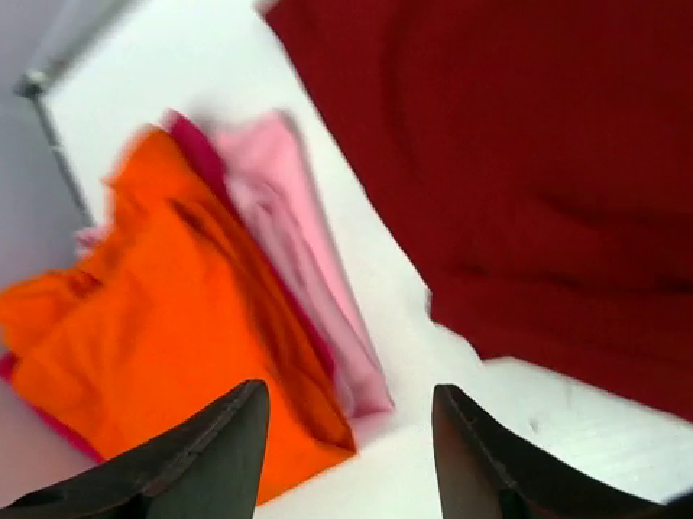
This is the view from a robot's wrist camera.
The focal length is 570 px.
**Splitting the image down the middle, would the left piece hold less or more of the orange shirt at pixel (x=175, y=312) than the right piece? Answer in JSON.**
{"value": "more"}

**Relative to the orange shirt at pixel (x=175, y=312), is steering to the right a move away from or toward it? Answer in JSON.**
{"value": "away from"}

**Which half of a non-mirrored copy of this photo contains the part of the red cloth at pixel (x=596, y=153), right or left? Answer in JSON.**
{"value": "right"}

